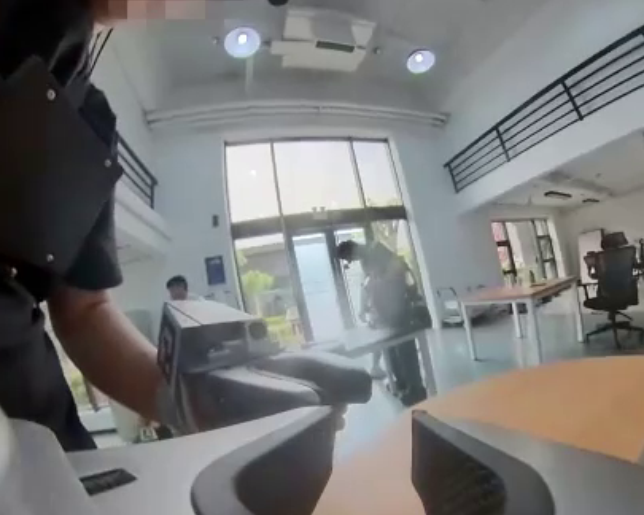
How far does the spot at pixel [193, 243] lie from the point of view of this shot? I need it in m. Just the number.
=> 4.67
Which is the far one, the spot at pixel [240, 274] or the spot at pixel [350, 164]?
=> spot at pixel [350, 164]
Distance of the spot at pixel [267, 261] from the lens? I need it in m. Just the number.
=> 5.14
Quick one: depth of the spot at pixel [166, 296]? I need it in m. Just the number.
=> 4.37
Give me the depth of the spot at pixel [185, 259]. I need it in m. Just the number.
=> 4.58
